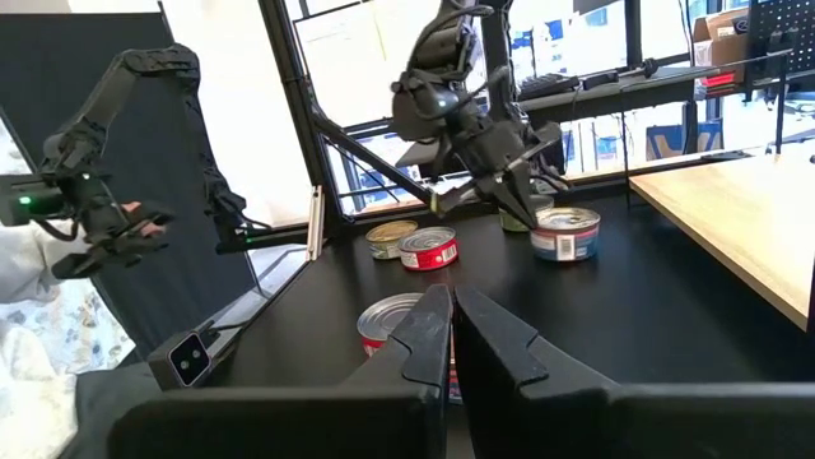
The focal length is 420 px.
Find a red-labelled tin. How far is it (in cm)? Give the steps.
Location: (428, 247)
Edges: (401, 253), (456, 244)
Span in the image = √((456 − 401)² + (253 − 244)²) = 56 px
Actual span ≈ 7.7 cm
Depth = focal length × actual span / span in the image = 420 × 7.7 / 56 = 57.8 cm
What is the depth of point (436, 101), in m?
0.44
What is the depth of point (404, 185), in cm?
76.6
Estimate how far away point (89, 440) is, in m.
0.38
